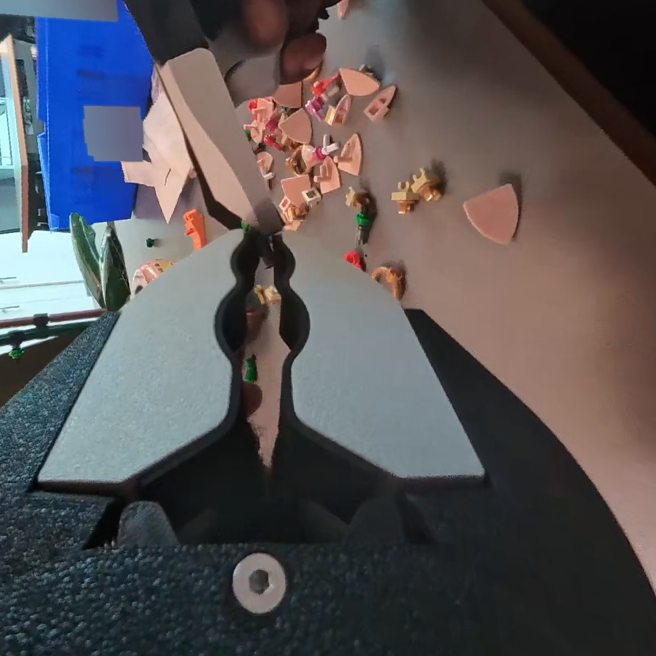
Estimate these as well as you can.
Is the lone petal located at (494, 211) in front of the spot at pixel (426, 439), as seen from the camera? True or false? False.
Compared with the spot at pixel (192, 213), is the spot at pixel (135, 329) farther from the camera? True or false? False.
In terms of distance to the camera, which is greater: the spot at pixel (162, 47) or the spot at pixel (592, 361)? The spot at pixel (592, 361).
What's the camera's distance to the spot at pixel (228, 224)? 146 mm.
So how far away from us is the spot at pixel (48, 381) in this picture? 75 mm.
